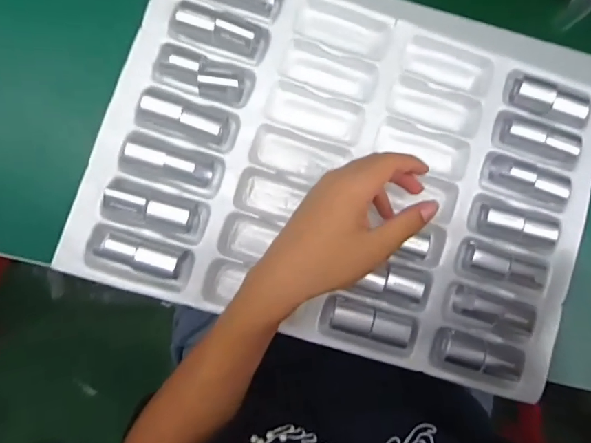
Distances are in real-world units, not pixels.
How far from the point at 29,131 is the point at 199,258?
36.6 centimetres

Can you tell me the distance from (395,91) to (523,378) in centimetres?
29.9

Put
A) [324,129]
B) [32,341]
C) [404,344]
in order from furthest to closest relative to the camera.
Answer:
1. [32,341]
2. [324,129]
3. [404,344]

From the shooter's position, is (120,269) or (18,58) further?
(18,58)

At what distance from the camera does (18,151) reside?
0.640 meters

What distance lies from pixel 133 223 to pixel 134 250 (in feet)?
0.082

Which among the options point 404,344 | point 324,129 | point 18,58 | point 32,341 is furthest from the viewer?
point 32,341

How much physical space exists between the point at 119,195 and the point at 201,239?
0.078 meters

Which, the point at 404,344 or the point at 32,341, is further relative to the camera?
the point at 32,341

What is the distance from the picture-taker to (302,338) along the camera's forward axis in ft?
1.366

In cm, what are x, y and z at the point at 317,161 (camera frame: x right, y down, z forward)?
(2.3, -5.9, 43.6)

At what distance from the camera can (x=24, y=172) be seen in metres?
0.655

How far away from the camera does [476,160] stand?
0.421m

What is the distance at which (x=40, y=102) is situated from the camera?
630 millimetres

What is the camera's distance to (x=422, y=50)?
46.6 cm

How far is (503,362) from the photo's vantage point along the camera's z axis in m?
0.401

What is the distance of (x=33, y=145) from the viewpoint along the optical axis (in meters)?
0.645

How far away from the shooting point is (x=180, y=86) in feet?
1.397

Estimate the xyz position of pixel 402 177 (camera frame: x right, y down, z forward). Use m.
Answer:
(0.092, -0.038, 0.378)

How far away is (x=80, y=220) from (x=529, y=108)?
42.9cm

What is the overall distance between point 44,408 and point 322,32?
1.097 meters

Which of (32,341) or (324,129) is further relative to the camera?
(32,341)

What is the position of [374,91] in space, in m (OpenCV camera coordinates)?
(0.077, -0.125, 0.423)
